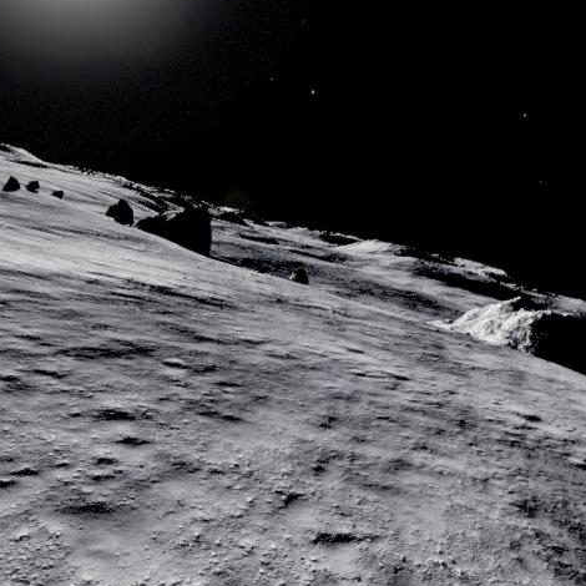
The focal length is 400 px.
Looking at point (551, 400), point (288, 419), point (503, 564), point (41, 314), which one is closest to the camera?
point (503, 564)

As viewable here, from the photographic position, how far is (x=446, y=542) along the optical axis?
7822 mm

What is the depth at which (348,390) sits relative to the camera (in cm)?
1441

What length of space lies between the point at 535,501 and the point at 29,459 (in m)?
11.4

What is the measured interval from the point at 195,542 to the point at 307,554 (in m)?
1.80

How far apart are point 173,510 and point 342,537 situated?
294cm

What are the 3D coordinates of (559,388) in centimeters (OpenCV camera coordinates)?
(1562, 562, 2427)

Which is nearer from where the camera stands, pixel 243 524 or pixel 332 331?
pixel 243 524

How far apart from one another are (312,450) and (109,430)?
460 centimetres

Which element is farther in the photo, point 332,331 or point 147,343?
point 332,331

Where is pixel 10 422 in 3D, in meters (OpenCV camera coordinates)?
(-5.38, 2.46, 7.47)

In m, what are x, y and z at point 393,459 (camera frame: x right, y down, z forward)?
(2.54, 4.26, 10.43)

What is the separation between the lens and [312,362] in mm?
16509

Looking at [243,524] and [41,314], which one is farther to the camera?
[41,314]

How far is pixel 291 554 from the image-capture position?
6.42 meters

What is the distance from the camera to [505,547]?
323 inches

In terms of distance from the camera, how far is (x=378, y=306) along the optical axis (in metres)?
76.6

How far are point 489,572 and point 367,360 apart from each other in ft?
38.8

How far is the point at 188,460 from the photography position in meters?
7.93

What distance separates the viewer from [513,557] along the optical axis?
7.97 metres

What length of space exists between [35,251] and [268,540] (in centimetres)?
2199

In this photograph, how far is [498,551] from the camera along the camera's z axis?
8021 millimetres

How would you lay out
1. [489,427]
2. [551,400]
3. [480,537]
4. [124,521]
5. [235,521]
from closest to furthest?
1. [124,521]
2. [235,521]
3. [480,537]
4. [489,427]
5. [551,400]
